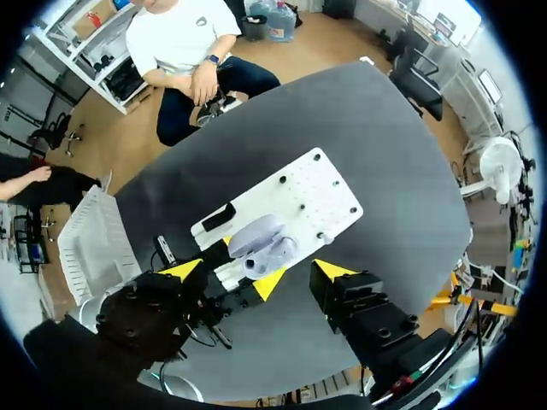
**Question:** which one closer to camera, the surface at (342, 161) or the surface at (200, 120)?
**Answer:** the surface at (342, 161)

**Question:** Find the depth of the surface at (272, 146).
**Answer:** 34.9 centimetres

**Question:** The surface at (219, 151) is less than 80 centimetres from camera, true? Yes or no?
**Answer:** yes

**Question:** Estimate the distance that separates the surface at (130, 197) and the surface at (120, 143).
**Answer:** 149.4 centimetres

